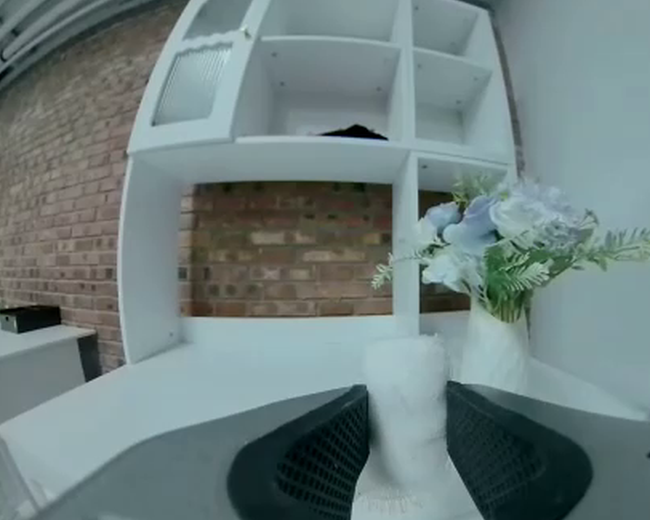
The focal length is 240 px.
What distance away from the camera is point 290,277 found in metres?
0.808

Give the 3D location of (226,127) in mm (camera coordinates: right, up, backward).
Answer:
(-227, 286, -506)

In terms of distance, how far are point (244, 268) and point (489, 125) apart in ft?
2.918

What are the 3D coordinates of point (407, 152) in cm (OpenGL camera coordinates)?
(17.9, 25.2, -50.8)

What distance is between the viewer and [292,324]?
0.726 metres

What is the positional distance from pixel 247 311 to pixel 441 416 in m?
0.795

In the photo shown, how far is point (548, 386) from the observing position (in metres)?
0.274

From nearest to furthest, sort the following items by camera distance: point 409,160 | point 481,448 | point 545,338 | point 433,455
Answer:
point 481,448 → point 433,455 → point 409,160 → point 545,338

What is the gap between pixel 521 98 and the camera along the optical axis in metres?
0.711

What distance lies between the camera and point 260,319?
733mm

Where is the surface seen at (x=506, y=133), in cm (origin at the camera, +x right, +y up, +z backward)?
(45.7, 35.0, -47.7)

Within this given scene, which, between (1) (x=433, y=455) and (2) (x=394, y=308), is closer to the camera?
(1) (x=433, y=455)

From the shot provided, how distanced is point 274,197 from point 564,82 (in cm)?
112.1

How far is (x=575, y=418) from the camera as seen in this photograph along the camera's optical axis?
4.2 centimetres

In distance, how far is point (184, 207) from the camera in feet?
2.778

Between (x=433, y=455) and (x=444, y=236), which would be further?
(x=444, y=236)

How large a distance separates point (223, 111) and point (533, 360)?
90.5 cm

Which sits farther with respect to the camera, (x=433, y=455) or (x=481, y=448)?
(x=433, y=455)

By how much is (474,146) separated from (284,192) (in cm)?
64.6

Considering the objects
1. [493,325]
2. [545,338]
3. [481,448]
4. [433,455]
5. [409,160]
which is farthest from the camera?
[545,338]

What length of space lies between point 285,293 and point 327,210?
0.996 feet

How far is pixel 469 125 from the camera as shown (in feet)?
2.137

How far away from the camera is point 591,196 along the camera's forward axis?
43.4 centimetres
